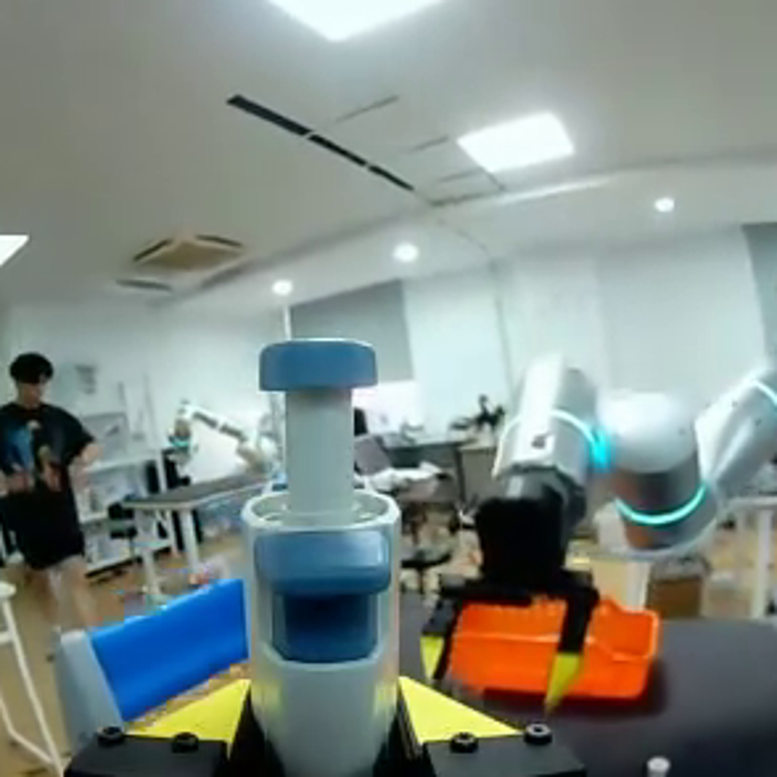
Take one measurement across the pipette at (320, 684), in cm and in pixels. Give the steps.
Actual size ≈ 2.6 cm
Opposite edges: (249, 684), (397, 684)
Size in pixels = 397 − 249 = 148 px
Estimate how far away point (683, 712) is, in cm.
53.4
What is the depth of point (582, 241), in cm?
464.0
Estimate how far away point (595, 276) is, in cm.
464.6
